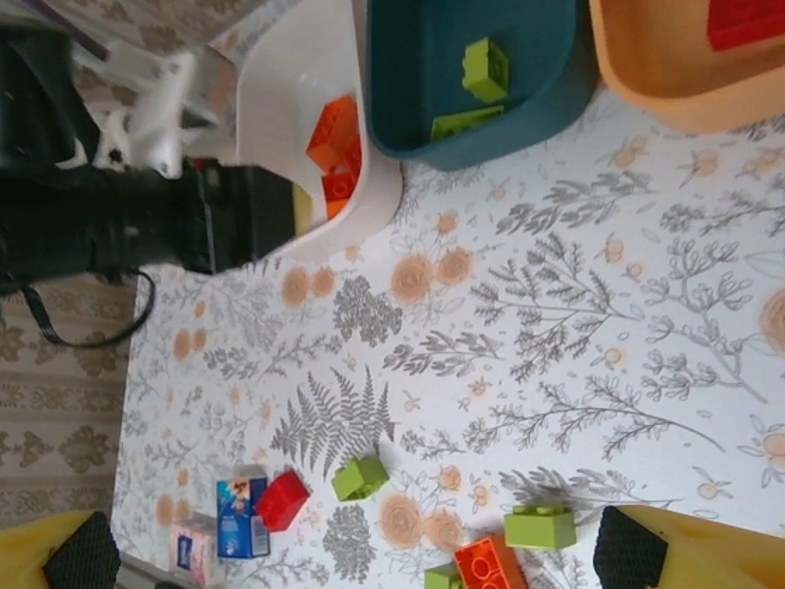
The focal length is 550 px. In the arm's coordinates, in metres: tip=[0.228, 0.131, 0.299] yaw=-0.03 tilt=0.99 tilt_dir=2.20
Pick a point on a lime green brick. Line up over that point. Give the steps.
Lime green brick: pixel (534, 527)
Spot straight below the gripper: (713, 490)
Error right in the picture ≈ -0.089 m
Error up in the picture ≈ -0.020 m
Picture right, in the arm's axes = (cos(yaw), sin(yaw)) = (cos(-0.03), sin(-0.03)) = (1.000, -0.030)
Picture up, in the arm's axes = (-sin(yaw), cos(yaw)) = (0.030, 1.000)
Move = error right * picture right + error up * picture up = -0.089 * (1.000, -0.030) + (-0.020) * (0.030, 1.000) = (-0.090, -0.017) m
New position = tip + move = (0.228, 0.131) + (-0.090, -0.017) = (0.138, 0.114) m
Distance to move = sqrt((-0.090)^2 + (-0.017)^2) = 0.092 m
Lined up already (within 0.02 m)? 0.092 >= 0.02, so no
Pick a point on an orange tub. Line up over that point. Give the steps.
Orange tub: pixel (659, 62)
Spot straight below the gripper: (713, 490)
Error right in the picture ≈ 0.020 m, after correcting for the viewing angle (in raw pixels, the point is left of the landing spot)
Error up in the picture ≈ 0.258 m
Picture right, in the arm's axes = (cos(yaw), sin(yaw)) = (cos(-0.03), sin(-0.03)) = (1.000, -0.030)
Picture up, in the arm's axes = (-sin(yaw), cos(yaw)) = (0.030, 1.000)
Move = error right * picture right + error up * picture up = 0.020 * (1.000, -0.030) + 0.258 * (0.030, 1.000) = (0.028, 0.257) m
New position = tip + move = (0.228, 0.131) + (0.028, 0.257) = (0.256, 0.388) m
Distance to move = sqrt(0.028^2 + 0.257^2) = 0.259 m
Lined up already (within 0.02 m)? 0.259 >= 0.02, so no
